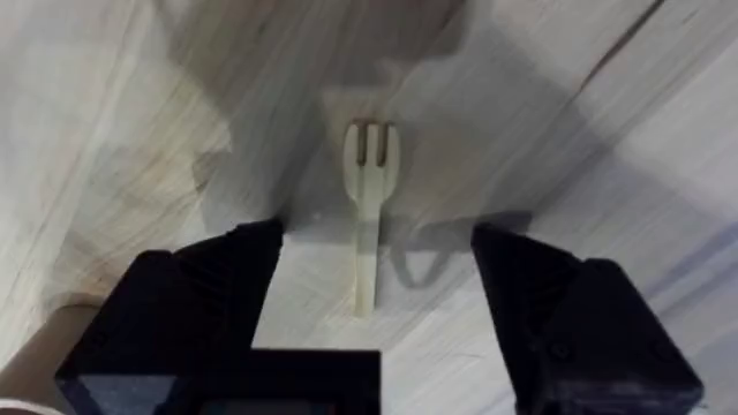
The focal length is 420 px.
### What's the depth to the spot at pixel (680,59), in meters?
Close to 0.16 m.

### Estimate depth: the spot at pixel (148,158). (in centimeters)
Estimated at 19 cm.

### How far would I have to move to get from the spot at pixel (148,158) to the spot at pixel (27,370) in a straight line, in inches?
roughly 5 in

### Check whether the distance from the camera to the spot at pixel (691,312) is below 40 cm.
yes

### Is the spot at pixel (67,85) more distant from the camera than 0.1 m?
yes

